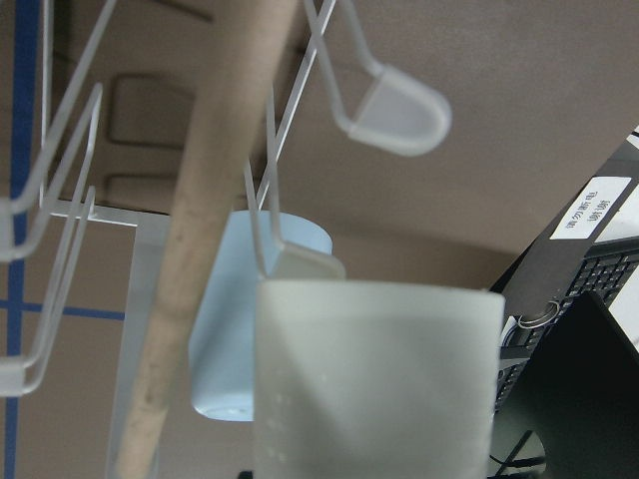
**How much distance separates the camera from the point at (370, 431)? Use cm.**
10.2cm

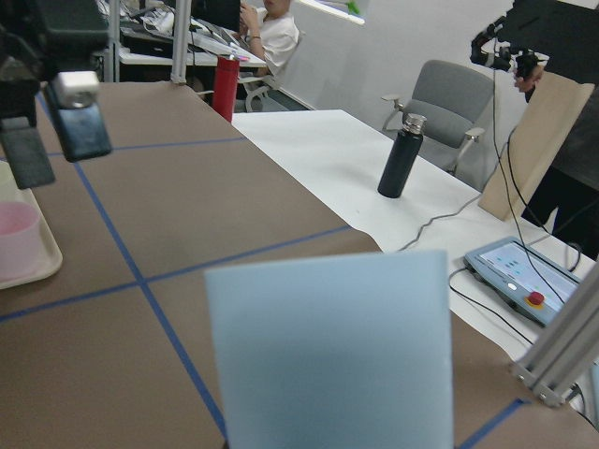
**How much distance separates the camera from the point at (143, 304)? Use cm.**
56.3cm

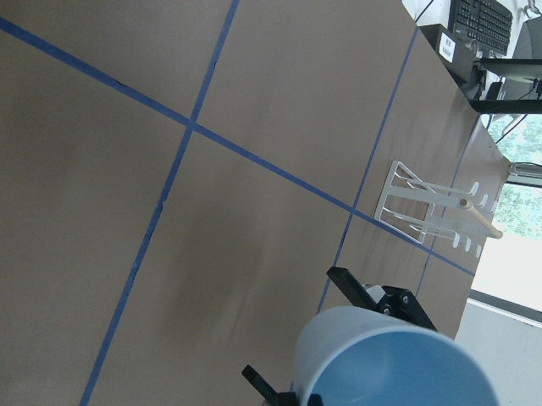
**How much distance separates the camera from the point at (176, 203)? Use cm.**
49.4cm

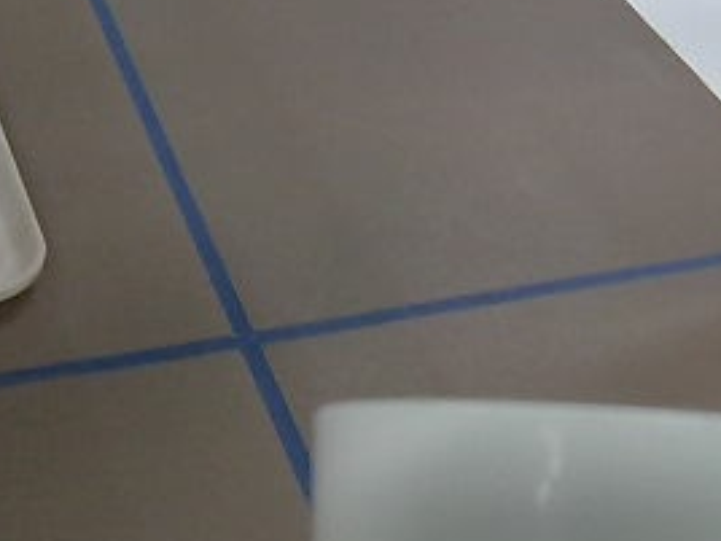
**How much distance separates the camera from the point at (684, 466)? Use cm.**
11.3cm

